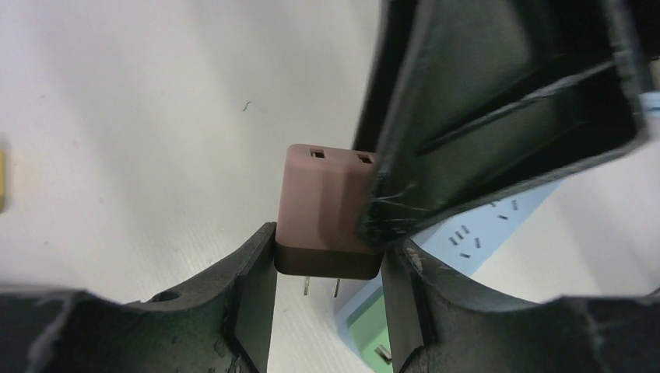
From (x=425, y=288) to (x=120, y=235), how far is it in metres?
0.234

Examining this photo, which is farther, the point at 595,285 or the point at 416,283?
the point at 595,285

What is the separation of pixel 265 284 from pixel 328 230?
0.090ft

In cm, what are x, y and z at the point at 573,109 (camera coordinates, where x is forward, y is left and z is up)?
(8.0, -5.7, 1.9)

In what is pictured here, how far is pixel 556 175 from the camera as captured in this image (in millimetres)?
86

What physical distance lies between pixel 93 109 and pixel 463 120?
26.0 cm

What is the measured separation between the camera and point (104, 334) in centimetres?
3.8

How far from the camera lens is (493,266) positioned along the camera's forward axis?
0.949 feet

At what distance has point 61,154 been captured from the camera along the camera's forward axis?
233mm

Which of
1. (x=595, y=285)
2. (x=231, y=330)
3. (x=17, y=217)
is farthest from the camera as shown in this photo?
(x=595, y=285)

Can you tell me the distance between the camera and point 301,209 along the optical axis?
0.114 metres

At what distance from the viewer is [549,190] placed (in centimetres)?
26.2

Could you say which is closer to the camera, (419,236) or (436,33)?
(436,33)

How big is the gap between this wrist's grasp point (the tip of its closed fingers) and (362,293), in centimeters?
11.3

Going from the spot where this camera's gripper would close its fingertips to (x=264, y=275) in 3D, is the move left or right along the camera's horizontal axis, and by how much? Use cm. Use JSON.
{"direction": "left", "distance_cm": 2.0}

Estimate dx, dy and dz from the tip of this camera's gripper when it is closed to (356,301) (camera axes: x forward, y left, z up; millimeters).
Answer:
(92, -17, -63)

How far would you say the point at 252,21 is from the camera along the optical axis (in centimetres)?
26.7

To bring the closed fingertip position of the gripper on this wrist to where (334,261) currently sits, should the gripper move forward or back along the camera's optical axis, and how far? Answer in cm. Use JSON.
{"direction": "back", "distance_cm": 2.6}

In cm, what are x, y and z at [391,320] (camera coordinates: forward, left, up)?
(11.8, -1.9, -4.7)

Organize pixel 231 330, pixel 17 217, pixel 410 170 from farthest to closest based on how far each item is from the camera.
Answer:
pixel 17 217
pixel 410 170
pixel 231 330

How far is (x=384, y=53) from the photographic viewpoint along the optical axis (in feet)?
0.397

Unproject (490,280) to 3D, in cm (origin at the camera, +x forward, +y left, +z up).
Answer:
(28.7, -13.3, -8.0)

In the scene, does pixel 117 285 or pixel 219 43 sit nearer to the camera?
pixel 117 285

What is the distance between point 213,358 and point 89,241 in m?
0.224

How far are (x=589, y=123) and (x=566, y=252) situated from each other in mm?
279

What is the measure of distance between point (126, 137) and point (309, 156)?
0.195m

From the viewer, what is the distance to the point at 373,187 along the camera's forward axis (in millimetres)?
99
